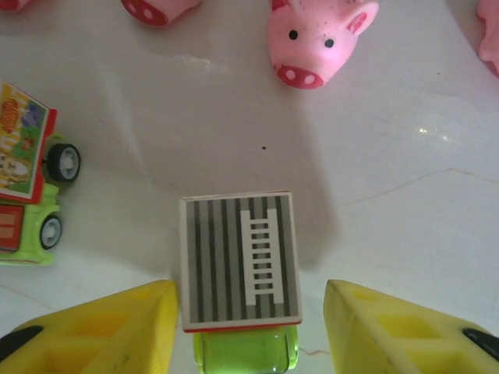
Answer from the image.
In a left-right flipped copy of this picture, which side would the blocky toy be on relative to the pig, left or right?
Answer: right
If the blocky toy should be pushed away from the pig, do the fingers go on its right or left side in the camera image?
Answer: right
